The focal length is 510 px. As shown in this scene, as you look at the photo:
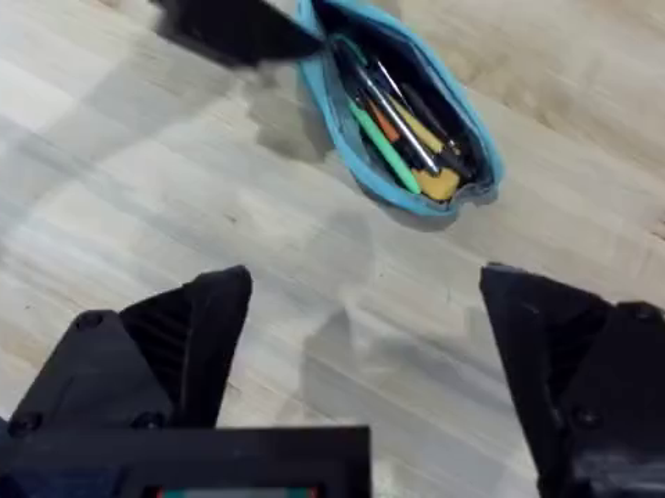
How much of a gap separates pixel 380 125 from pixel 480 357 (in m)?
0.216

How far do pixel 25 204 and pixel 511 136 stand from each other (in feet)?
1.449

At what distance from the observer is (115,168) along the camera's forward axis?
0.469m

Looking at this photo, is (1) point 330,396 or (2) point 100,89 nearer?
(1) point 330,396

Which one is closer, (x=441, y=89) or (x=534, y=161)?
(x=441, y=89)

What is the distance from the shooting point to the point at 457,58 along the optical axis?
463 mm

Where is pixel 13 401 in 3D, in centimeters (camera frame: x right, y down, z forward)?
(-27.0, 13.0, 44.8)

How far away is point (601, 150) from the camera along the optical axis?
44.4 centimetres

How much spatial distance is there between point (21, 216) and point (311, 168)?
0.857 ft

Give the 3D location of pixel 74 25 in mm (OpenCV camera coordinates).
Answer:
(-243, -211, 489)

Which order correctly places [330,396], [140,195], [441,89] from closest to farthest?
[441,89] → [330,396] → [140,195]

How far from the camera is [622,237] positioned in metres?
0.433

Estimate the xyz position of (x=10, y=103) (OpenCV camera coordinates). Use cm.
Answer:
(-29.6, -13.5, 48.2)

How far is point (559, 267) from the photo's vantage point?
17.07 inches

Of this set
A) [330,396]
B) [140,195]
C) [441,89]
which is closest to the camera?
[441,89]

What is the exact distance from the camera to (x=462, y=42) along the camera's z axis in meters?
0.465

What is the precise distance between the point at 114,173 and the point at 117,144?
0.027m

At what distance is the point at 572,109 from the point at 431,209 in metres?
0.175

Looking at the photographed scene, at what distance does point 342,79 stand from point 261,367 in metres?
0.252

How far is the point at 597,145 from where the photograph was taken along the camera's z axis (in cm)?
44.5

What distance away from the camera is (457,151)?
420mm

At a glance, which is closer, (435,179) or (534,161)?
(435,179)

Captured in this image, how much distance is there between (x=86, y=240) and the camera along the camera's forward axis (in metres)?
0.462
